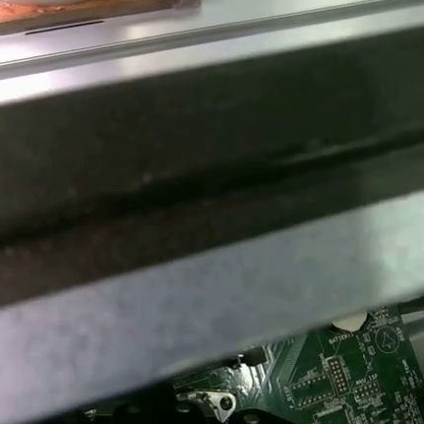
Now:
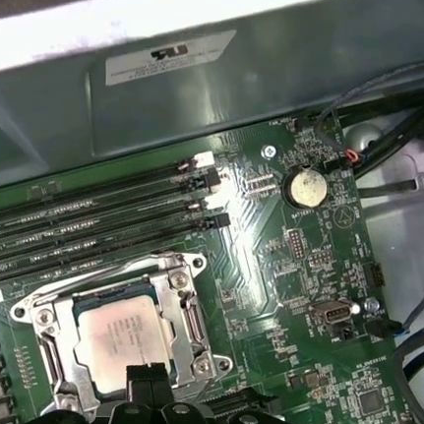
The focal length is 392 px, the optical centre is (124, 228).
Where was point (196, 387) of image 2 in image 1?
out of view
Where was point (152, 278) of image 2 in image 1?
out of view
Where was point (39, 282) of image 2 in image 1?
out of view
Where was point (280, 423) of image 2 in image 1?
on the gripper
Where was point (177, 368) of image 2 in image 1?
out of view
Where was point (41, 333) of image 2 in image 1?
out of view
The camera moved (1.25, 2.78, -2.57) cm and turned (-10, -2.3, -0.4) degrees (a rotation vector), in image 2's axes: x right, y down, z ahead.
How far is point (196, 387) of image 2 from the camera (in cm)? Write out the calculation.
In image 1: out of view, so can't triangulate
Depth by eye ≈ 20.1 cm
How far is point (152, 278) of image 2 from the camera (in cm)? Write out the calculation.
In image 1: out of view, so can't triangulate
Depth by eye ≈ 19.5 cm
